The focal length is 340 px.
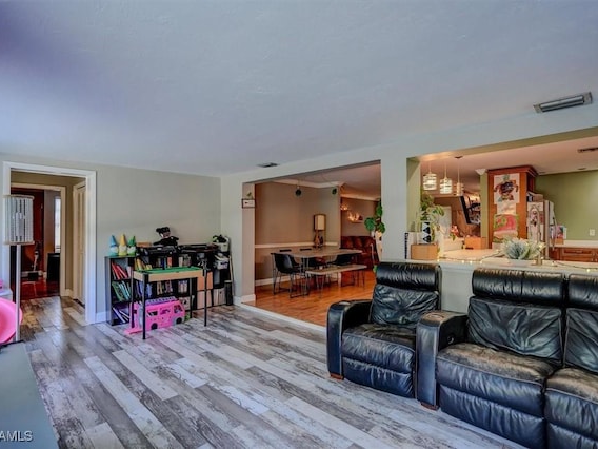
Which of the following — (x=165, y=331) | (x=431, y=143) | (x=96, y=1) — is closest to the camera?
(x=96, y=1)

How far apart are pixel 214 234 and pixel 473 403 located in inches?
200

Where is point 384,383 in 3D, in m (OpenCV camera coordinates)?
(0.70, 1.30, 2.76)

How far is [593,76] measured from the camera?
2.18m

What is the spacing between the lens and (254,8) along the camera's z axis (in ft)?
4.92

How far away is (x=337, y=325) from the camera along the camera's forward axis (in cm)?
308

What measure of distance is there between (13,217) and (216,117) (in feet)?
7.47

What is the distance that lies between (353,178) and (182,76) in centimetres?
578

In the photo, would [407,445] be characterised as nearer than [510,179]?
Yes

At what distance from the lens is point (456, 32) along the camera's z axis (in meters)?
1.70

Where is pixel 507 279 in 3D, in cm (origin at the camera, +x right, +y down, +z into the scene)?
(172, 46, 277)

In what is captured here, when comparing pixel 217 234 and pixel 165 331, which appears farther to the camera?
pixel 217 234

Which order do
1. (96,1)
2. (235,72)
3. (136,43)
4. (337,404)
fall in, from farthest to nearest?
(337,404) > (235,72) > (136,43) > (96,1)

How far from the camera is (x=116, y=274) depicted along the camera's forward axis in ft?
16.5

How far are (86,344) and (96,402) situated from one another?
163 cm

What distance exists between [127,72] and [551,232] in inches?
267

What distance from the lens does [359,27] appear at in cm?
166

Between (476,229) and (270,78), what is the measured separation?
7.95 m

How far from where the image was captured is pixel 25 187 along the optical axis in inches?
246

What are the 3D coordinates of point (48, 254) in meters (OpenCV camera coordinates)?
(-6.27, 0.75, 8.37)

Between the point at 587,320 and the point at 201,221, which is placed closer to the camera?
the point at 587,320

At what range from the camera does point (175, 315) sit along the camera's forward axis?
481cm

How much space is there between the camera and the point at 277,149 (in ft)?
13.7
